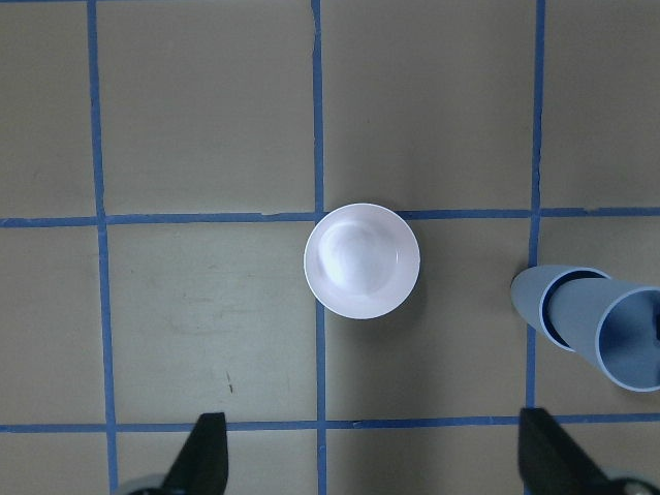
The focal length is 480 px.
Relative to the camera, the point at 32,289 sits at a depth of 54 cm.
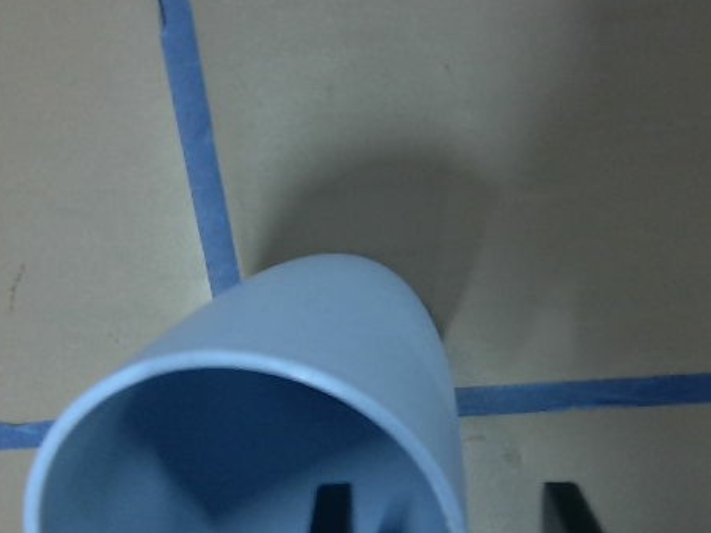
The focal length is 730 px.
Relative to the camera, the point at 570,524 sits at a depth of 13 cm.
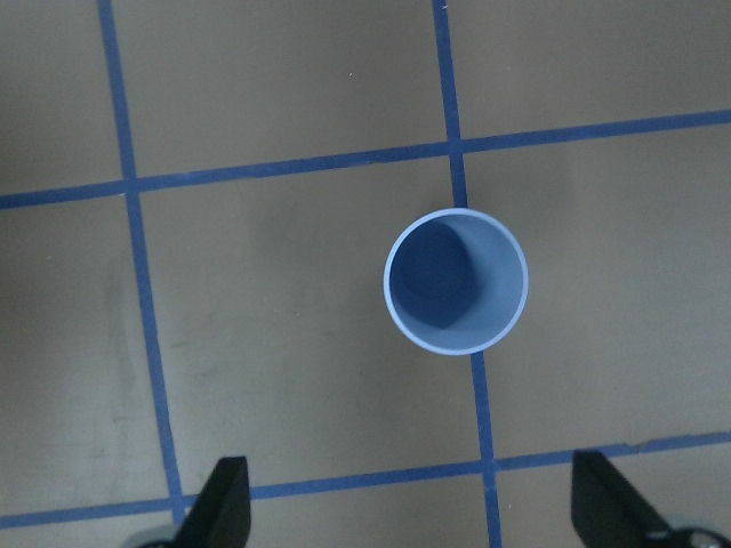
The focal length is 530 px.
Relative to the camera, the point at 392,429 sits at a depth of 40 cm.
